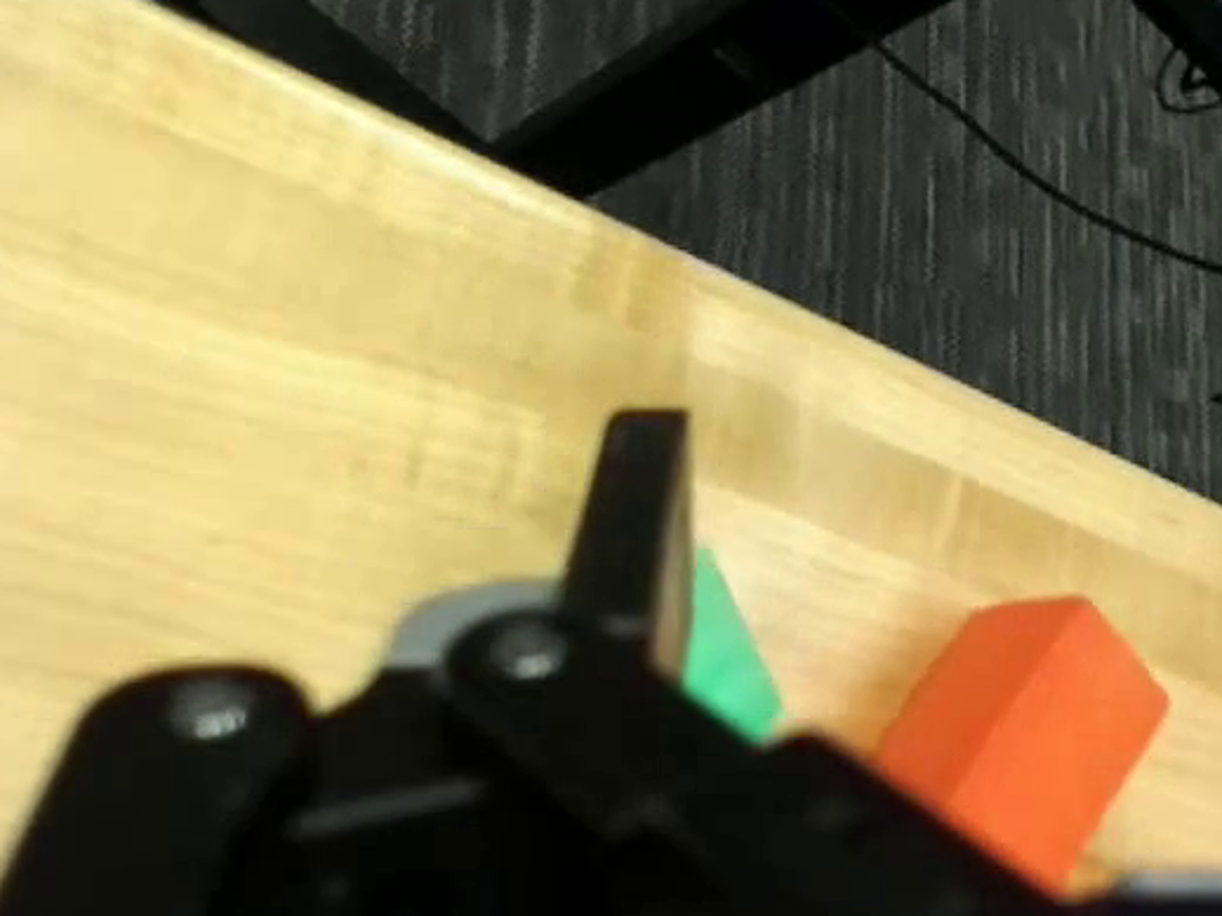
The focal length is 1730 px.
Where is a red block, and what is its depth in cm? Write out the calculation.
Location: (1030, 717)
Edge pixels: (935, 661), (1124, 781)
Size in pixels = sqrt((1124 - 935)^2 + (781 - 661)^2) = 224 px
Actual size ≈ 5.0 cm
Depth = focal length * actual size / size in pixels = 1730 * 5.0 / 224 = 38.6 cm
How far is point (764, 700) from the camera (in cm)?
34.6
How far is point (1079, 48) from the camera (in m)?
1.929
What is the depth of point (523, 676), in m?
0.110
